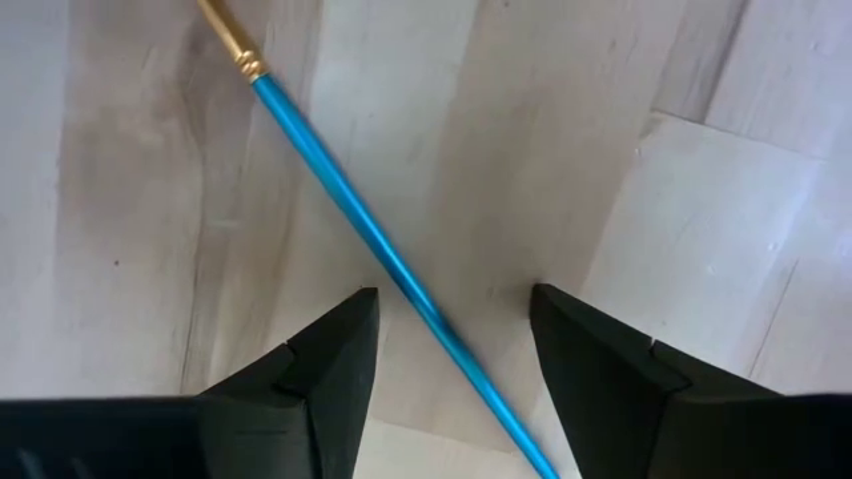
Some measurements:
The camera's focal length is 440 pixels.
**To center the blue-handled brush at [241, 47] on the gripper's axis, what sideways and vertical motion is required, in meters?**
Move the gripper 0.05 m left and 0.06 m up.

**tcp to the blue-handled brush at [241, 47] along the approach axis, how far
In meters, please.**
The blue-handled brush at [241, 47] is 0.01 m ahead.

